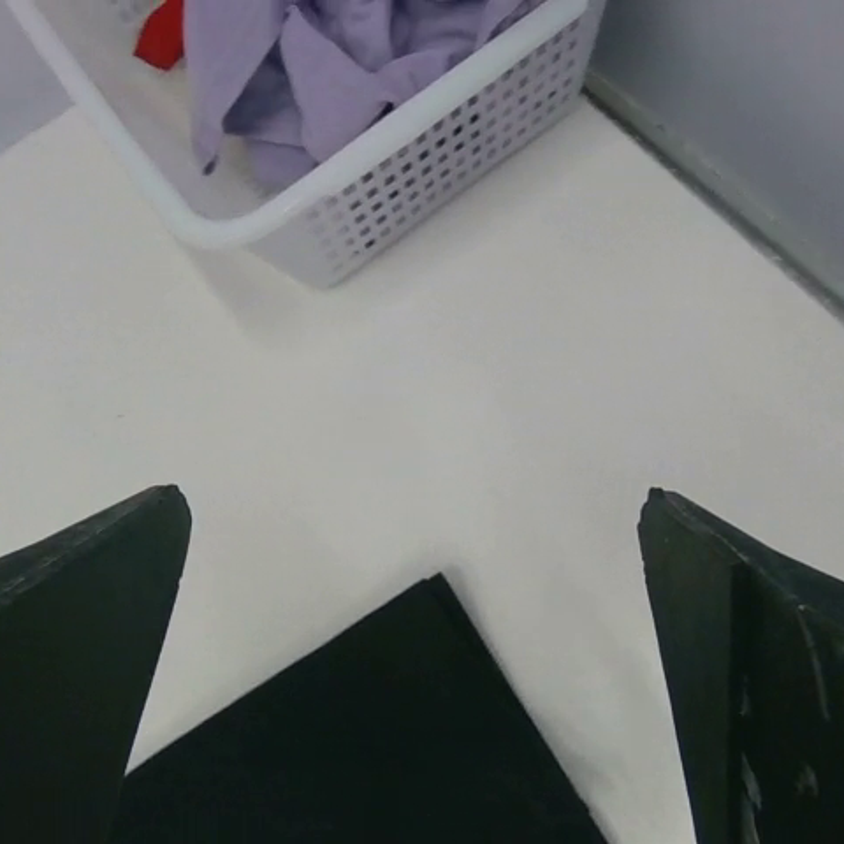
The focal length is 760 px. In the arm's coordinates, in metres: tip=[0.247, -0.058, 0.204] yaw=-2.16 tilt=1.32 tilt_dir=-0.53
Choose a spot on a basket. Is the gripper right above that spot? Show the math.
Basket: at (319, 227)
Where the gripper would land: (524, 650)
Gap right in the picture ≈ -0.080 m
Gap up in the picture ≈ 0.186 m
Picture right, in the arm's axes = (cos(yaw), sin(yaw)) = (cos(-2.16), sin(-2.16)) = (-0.556, -0.831)
Picture up, in the arm's axes = (-sin(yaw), cos(yaw)) = (0.831, -0.556)
Move = gap right · picture right + gap up · picture up = -0.080 · (-0.556, -0.831) + 0.186 · (0.831, -0.556) = (0.199, -0.037) m
Target = tip + move = (0.247, -0.058) + (0.199, -0.037) = (0.446, -0.095) m
Distance to move = √(0.199² + (-0.037)²) = 0.202 m
Lined up (within 0.02 m)? 0.202 ≥ 0.02, so no
